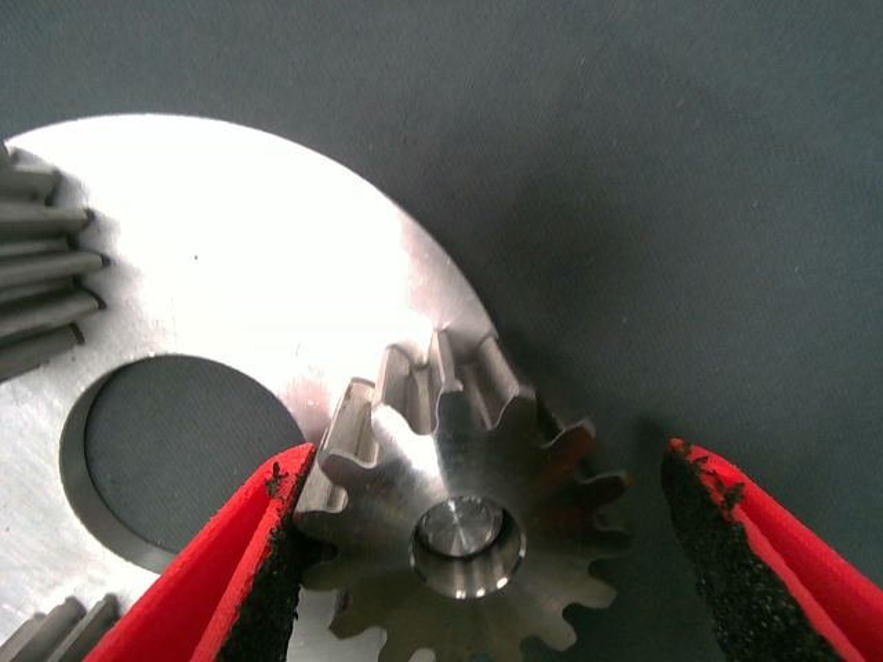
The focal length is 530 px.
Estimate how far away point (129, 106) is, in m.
0.097
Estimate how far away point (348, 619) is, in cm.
7.9
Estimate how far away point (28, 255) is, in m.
0.086
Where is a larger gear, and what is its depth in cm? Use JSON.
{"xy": [455, 499], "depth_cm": 8.1}
